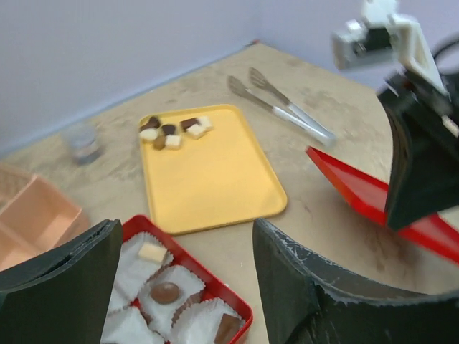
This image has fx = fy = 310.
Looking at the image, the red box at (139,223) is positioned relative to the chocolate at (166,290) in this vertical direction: up.
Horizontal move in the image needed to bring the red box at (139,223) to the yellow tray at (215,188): right.
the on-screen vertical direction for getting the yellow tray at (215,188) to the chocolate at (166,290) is down
